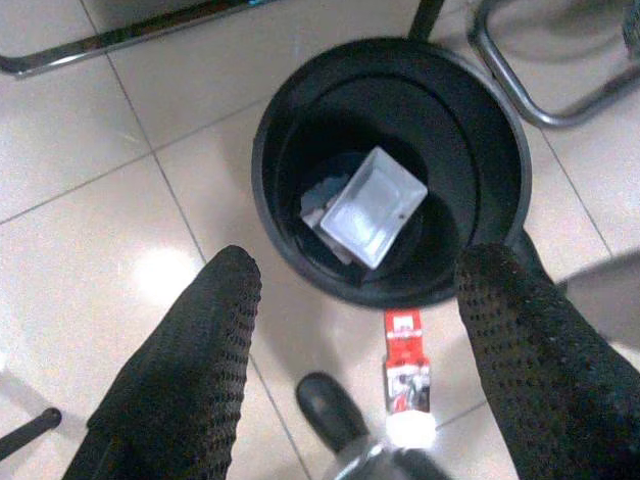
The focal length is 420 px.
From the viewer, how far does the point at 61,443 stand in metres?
0.565

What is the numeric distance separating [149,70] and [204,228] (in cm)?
25.5

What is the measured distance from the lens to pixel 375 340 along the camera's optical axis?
593 millimetres

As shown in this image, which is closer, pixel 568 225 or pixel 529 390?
pixel 529 390

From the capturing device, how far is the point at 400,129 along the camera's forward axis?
1.702 feet

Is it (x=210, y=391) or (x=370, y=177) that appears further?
(x=370, y=177)

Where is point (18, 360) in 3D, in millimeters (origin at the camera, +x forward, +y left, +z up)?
(574, 415, -165)

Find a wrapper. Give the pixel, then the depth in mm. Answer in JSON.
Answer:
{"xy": [404, 358], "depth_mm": 587}

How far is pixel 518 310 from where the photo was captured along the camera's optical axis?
0.232ft

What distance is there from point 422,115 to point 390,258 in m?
0.205

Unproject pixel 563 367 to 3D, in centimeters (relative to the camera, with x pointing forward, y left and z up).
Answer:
(6.0, -3.6, -1.9)

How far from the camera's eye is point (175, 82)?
62.6 cm

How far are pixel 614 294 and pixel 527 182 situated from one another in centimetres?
12.1

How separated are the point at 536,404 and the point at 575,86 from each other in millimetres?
733

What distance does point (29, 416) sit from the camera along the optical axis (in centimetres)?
56.6

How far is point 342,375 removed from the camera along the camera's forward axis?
0.590m

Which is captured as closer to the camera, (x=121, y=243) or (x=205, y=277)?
(x=205, y=277)

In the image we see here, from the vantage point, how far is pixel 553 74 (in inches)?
25.30
